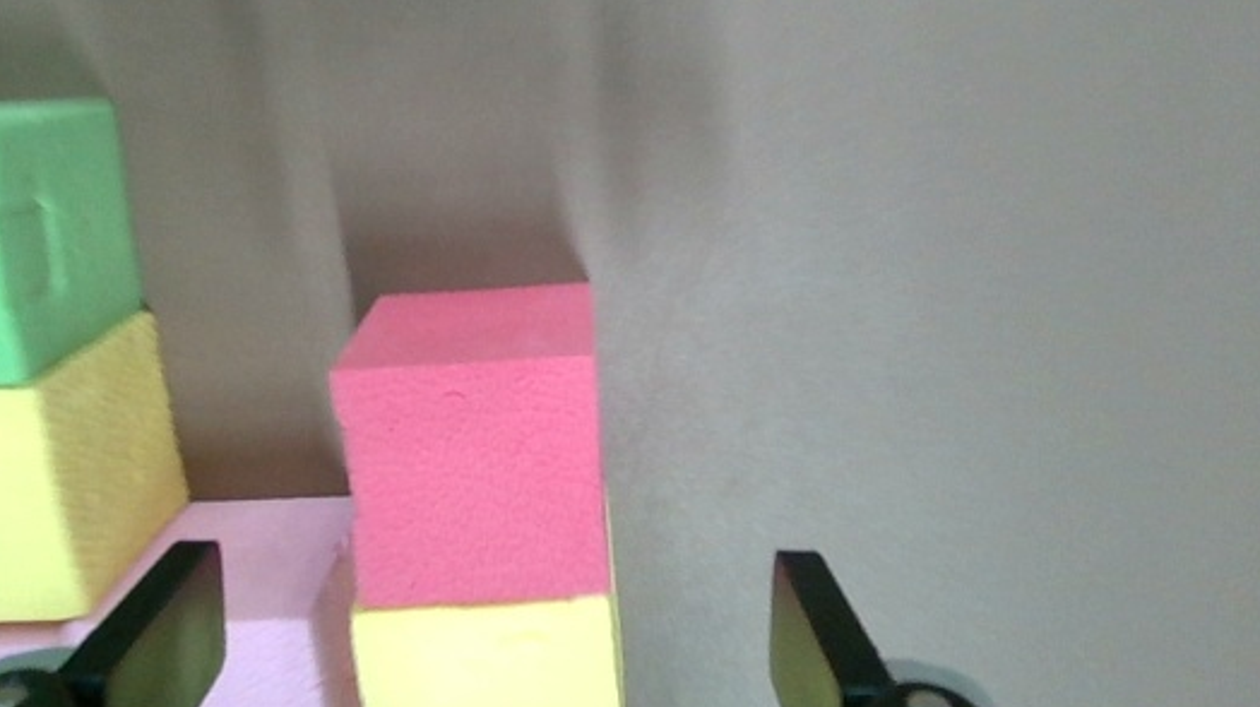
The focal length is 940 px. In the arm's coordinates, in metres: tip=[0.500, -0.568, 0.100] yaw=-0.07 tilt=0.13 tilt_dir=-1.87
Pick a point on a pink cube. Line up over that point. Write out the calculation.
Pink cube: pixel (472, 438)
Going straight down, the gripper lands at: (513, 511)
Offset right in the image ≈ -0.008 m
Offset up in the image ≈ 0.016 m
Image right, in the arm's axes = (cos(yaw), sin(yaw)) = (cos(-0.07), sin(-0.07)) = (0.998, -0.070)
Image up, in the arm's axes = (-sin(yaw), cos(yaw)) = (0.070, 0.998)
Move = offset right × image right + offset up × image up = -0.008 × (0.998, -0.070) + 0.016 × (0.070, 0.998) = (-0.007, 0.017) m
Target = tip + move = (0.500, -0.568) + (-0.007, 0.017) = (0.493, -0.551) m
Distance to move = √((-0.007)² + 0.017²) = 0.018 m
Lined up already (within 0.02 m)? 0.018 < 0.02, so yes
